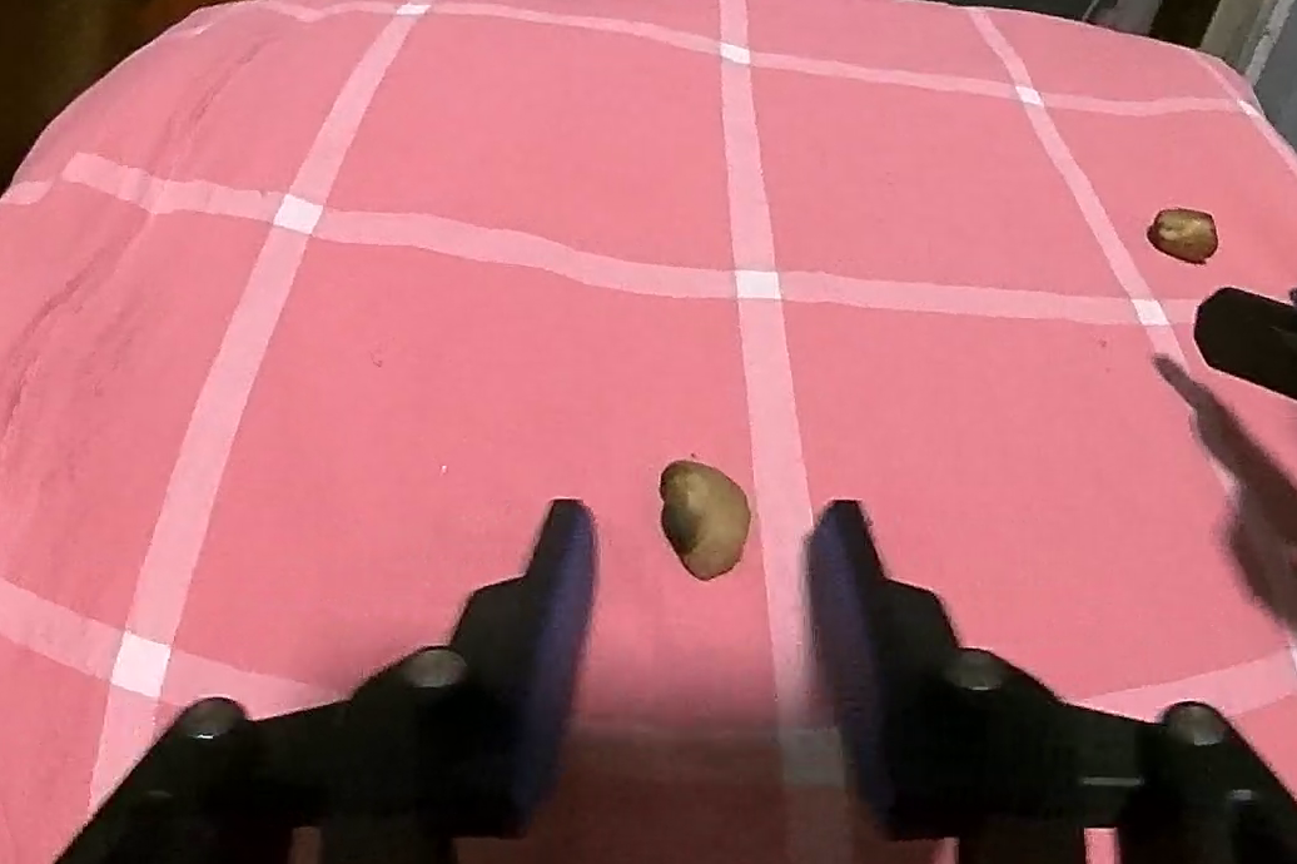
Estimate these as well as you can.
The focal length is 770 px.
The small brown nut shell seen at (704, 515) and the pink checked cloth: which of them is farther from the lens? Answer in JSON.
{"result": "pink checked cloth"}
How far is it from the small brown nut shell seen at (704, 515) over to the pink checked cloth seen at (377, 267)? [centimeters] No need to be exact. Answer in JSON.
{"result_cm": 9}
